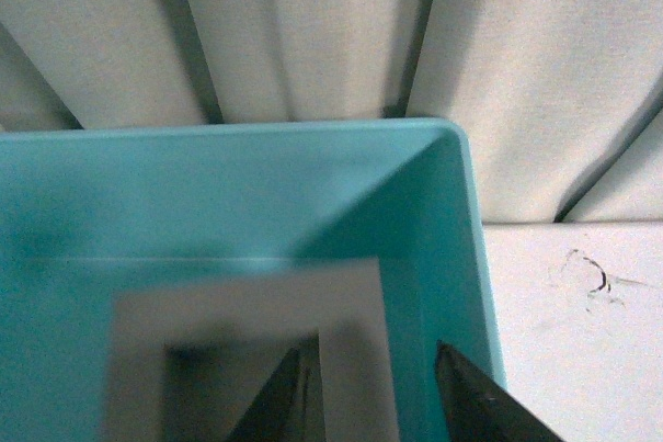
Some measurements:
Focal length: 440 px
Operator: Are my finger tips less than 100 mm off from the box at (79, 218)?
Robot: No
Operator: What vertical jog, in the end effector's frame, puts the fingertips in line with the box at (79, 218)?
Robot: Down by 34 mm
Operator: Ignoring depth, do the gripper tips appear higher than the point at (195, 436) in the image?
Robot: Yes
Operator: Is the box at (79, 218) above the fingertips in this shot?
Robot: Yes
